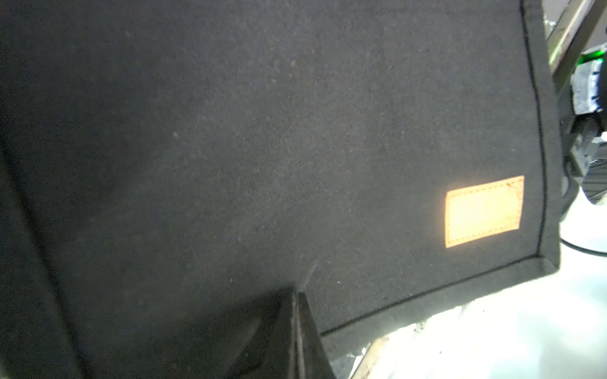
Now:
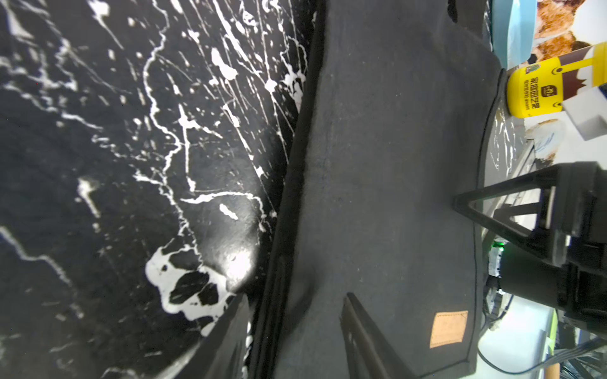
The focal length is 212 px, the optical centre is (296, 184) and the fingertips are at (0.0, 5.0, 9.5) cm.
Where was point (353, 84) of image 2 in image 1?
out of view
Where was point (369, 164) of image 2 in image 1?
out of view
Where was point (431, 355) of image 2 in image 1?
[451, 258]
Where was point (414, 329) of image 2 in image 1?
[403, 225]
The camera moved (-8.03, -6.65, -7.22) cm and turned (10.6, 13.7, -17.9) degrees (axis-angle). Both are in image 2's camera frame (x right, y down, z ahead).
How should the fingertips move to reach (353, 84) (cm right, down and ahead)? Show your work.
In image 1: out of view, so can't triangulate
Estimated depth ≈ 12.8 cm
Right of the camera ≈ 3.4 cm
Down from the camera ≈ -5.7 cm
Offset = (right, down, depth) - fingertips = (3.4, -5.7, 12.8) - (0.0, 5.0, 9.5) = (3.4, -10.7, 3.3) cm
Between the fingers? no
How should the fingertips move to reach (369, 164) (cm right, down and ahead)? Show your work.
In image 1: out of view, so can't triangulate
Estimated depth ≈ 13.1 cm
Right of the camera = (x - centre x) × depth / focal length = (369 - 296) × 13.1 / 212 = 4.5 cm
Down from the camera = (y - centre y) × depth / focal length = (164 - 184) × 13.1 / 212 = -1.2 cm
Offset = (right, down, depth) - fingertips = (4.5, -1.2, 13.1) - (0.0, 5.0, 9.5) = (4.5, -6.2, 3.6) cm
Between the fingers? no
